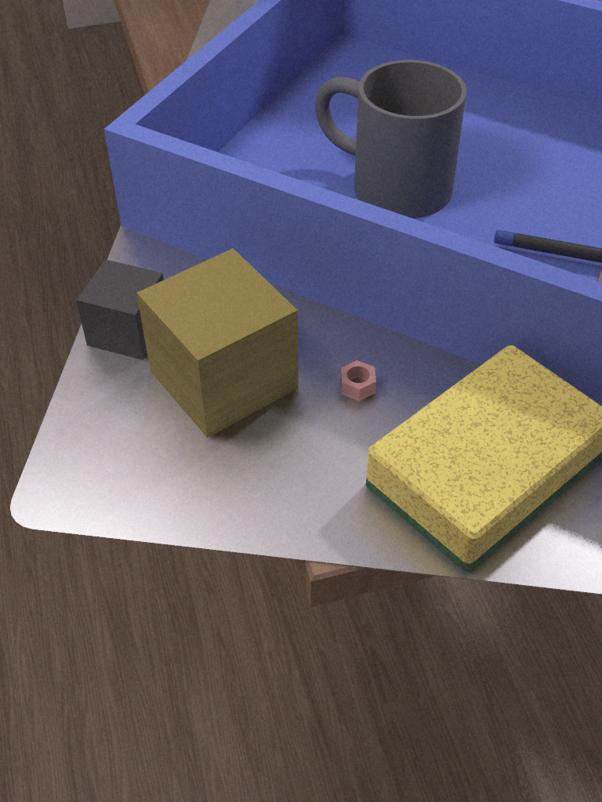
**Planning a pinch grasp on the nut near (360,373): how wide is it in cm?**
Around 2.0 cm, I'd say.

